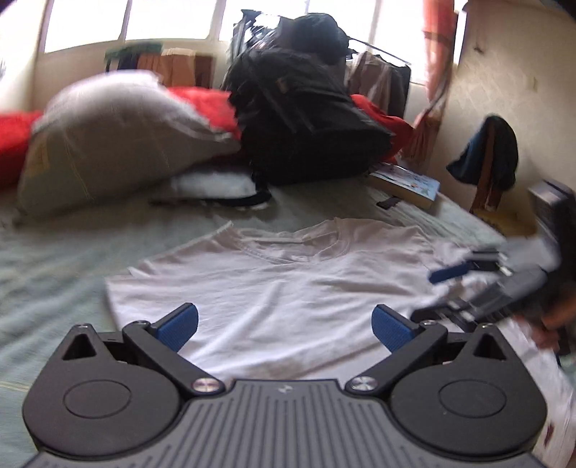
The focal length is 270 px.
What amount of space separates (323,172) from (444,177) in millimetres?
1524

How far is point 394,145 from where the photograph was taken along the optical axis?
86.8cm

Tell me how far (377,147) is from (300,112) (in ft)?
0.72

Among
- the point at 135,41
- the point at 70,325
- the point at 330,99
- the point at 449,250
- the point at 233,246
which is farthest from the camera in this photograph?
the point at 135,41

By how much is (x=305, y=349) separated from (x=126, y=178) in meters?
0.39

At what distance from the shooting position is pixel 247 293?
262 mm

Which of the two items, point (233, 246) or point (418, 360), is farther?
point (233, 246)

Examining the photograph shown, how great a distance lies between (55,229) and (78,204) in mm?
69

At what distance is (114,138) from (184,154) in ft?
0.45

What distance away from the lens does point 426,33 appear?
4.157ft

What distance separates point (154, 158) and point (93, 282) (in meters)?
0.26

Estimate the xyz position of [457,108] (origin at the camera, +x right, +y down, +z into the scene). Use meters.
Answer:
(1.207, -0.935, 1.419)

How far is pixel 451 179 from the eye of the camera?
5.121ft

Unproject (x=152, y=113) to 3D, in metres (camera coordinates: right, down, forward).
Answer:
(-0.252, -0.245, 0.422)

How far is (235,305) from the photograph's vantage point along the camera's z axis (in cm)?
24.5

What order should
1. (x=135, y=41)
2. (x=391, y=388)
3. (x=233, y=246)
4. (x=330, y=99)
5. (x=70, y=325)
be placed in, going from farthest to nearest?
(x=135, y=41) > (x=330, y=99) > (x=233, y=246) > (x=70, y=325) > (x=391, y=388)

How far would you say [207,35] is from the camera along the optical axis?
1683mm

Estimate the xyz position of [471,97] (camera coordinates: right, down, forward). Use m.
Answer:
(1.263, -0.985, 1.287)

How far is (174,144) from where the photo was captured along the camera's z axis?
1.399ft

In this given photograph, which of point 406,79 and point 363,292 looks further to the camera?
point 406,79

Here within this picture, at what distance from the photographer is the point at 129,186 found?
1.310ft

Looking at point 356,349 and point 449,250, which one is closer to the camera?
point 356,349

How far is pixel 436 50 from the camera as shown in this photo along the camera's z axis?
1.28 meters
